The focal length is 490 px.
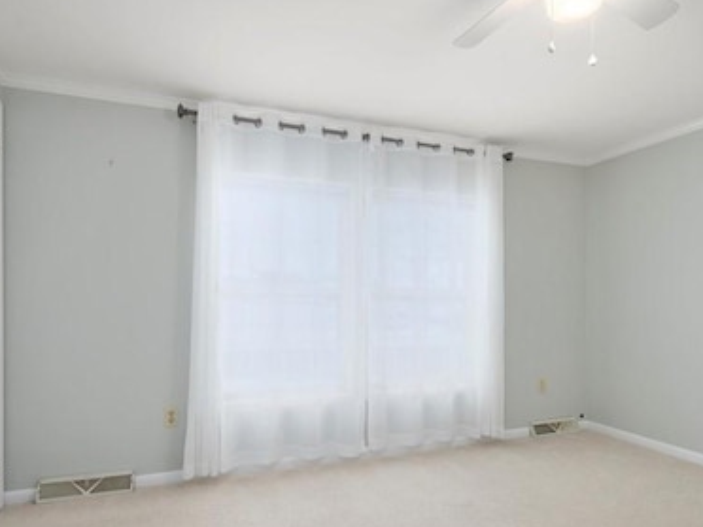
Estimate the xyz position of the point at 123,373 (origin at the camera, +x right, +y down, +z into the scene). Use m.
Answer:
(-1.38, 0.68, 3.04)

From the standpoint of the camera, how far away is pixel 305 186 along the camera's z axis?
3.47 meters

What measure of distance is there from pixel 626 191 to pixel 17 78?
14.1 feet

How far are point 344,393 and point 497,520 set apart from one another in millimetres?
1360

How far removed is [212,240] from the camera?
10.3ft

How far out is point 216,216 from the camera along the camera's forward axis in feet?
10.5

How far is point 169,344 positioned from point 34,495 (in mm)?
1076

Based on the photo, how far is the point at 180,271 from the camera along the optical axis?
10.5 ft

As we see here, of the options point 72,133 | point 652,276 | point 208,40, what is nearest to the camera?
point 208,40

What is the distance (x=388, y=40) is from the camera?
2492mm

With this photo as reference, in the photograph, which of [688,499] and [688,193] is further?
[688,193]

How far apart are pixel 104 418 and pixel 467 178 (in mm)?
3045

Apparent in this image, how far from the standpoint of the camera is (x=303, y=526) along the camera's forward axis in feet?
7.90

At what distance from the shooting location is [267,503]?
106 inches

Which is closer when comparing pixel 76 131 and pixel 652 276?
pixel 76 131

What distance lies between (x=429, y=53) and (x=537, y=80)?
2.41ft

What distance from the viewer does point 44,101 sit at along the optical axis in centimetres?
303

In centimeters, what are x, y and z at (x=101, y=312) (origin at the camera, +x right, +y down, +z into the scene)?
(-150, 31, 303)

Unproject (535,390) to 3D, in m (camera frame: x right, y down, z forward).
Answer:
(1.58, 1.09, 4.09)

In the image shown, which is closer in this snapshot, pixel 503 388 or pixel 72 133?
pixel 72 133

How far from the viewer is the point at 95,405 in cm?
296

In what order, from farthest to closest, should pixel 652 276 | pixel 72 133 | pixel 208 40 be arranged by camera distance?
pixel 652 276 → pixel 72 133 → pixel 208 40

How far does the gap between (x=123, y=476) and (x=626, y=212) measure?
415cm
